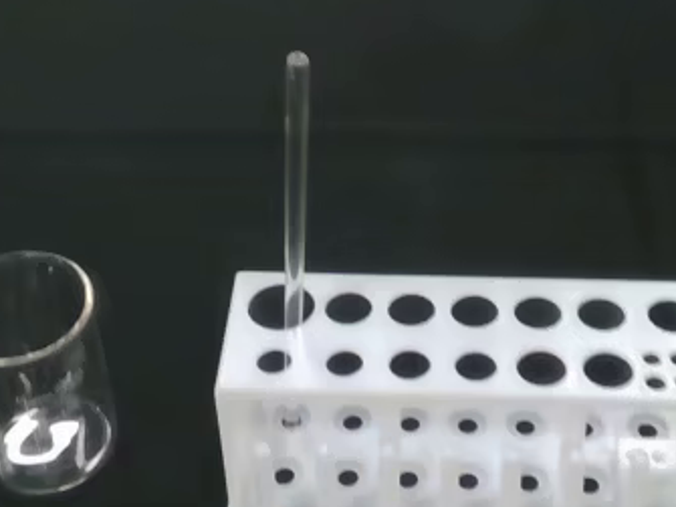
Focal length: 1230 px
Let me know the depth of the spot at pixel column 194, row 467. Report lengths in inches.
Looks like 23.9 in.
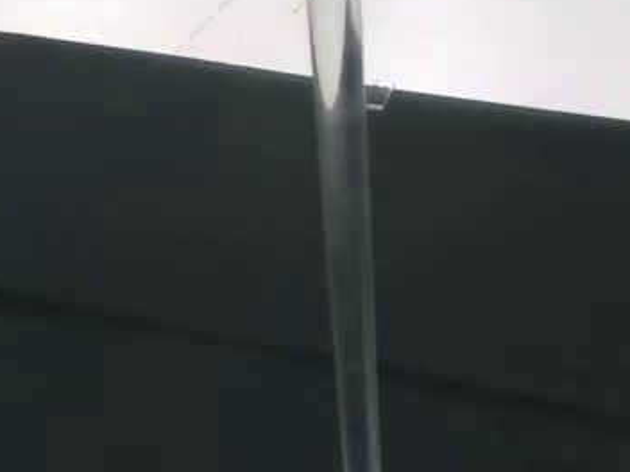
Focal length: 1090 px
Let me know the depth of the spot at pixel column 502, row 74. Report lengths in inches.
Looks like 75.7 in.
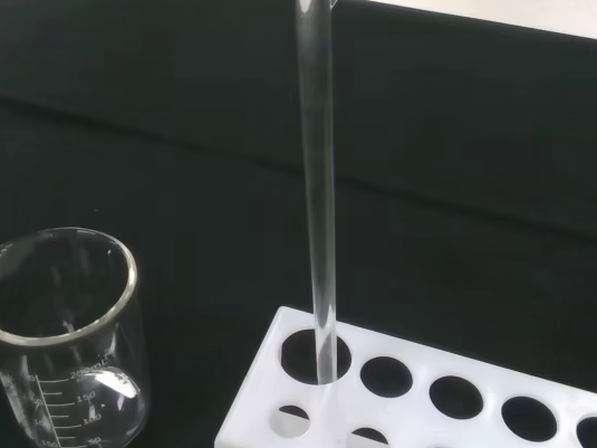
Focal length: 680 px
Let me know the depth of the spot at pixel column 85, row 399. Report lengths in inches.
Looks like 12.1 in.
